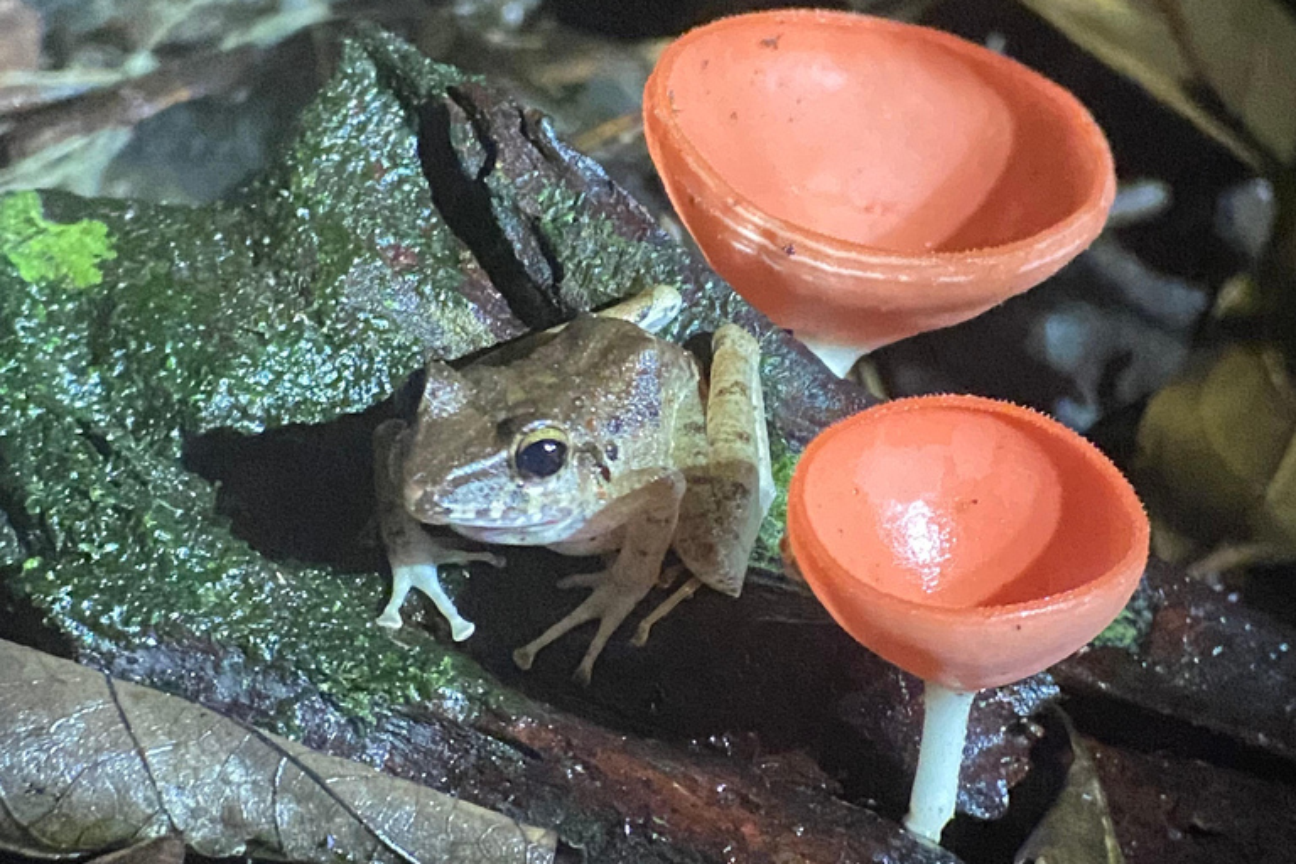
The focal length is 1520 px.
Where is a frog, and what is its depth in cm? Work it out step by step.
Location: (584, 468)
Edges: (382, 512), (763, 427)
Apparent size = √((763 - 382)² + (512 - 427)²) = 390 px
Physical size ≈ 3.1 cm
Depth = focal length · physical size / apparent size = 1520 · 3.1 / 390 = 12.1 cm
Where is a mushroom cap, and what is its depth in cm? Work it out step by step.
Location: (869, 169)
Edges: (647, 125), (1106, 216)
Apparent size = √((1106 - 647)² + (216 - 125)²) = 468 px
Physical size ≈ 3.8 cm
Depth = focal length · physical size / apparent size = 1520 · 3.8 / 468 = 12.3 cm
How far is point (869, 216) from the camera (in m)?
0.131
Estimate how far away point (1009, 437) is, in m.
0.108
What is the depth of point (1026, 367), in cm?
16.5
